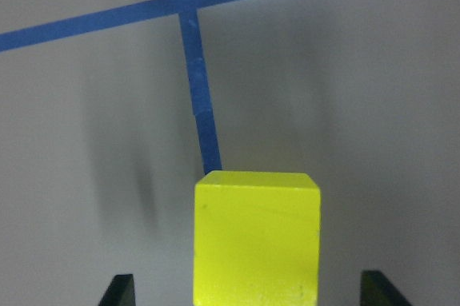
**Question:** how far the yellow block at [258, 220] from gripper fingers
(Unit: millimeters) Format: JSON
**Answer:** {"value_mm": 34}

